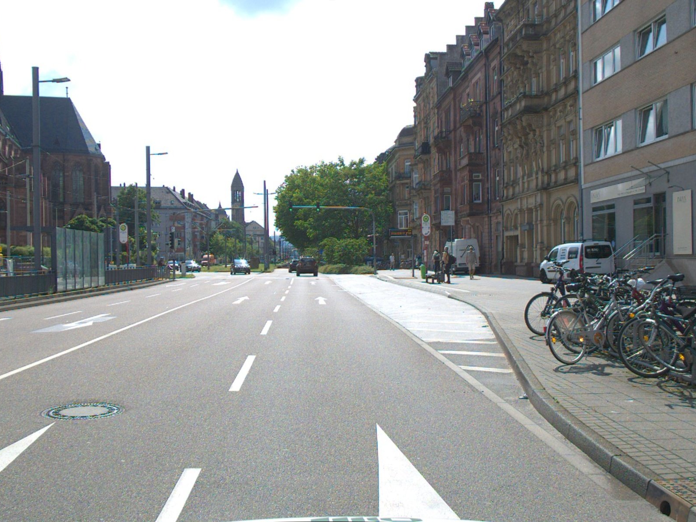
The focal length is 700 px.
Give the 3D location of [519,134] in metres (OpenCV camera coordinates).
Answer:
(10.41, -7.30, 42.83)

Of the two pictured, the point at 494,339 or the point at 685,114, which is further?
the point at 685,114

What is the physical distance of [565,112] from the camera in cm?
3747

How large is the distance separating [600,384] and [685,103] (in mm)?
21423

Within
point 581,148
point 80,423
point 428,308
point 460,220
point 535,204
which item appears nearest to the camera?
point 80,423

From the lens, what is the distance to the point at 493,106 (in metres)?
50.6

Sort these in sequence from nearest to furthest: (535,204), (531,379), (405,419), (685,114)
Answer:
(405,419) < (531,379) < (685,114) < (535,204)

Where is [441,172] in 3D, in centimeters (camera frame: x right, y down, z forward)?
(848, -768, 6390)

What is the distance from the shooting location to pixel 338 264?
2870 inches

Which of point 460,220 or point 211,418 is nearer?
point 211,418

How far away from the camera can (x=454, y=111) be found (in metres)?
62.9

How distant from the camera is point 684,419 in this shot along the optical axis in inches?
245

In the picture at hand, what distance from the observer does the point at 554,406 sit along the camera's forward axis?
22.7 ft

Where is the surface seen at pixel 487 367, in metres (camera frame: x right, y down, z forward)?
(1.96, 1.42, 9.91)

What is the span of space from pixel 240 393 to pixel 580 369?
4.15 m

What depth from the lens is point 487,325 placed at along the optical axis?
48.4 ft

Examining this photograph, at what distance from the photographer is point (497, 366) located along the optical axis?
32.6ft

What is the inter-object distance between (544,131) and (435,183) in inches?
1011

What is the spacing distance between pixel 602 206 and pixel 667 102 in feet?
26.4

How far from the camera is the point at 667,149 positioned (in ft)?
89.0

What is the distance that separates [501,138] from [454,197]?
14817mm

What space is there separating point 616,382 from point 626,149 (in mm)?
24958

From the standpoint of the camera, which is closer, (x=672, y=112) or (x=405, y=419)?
(x=405, y=419)
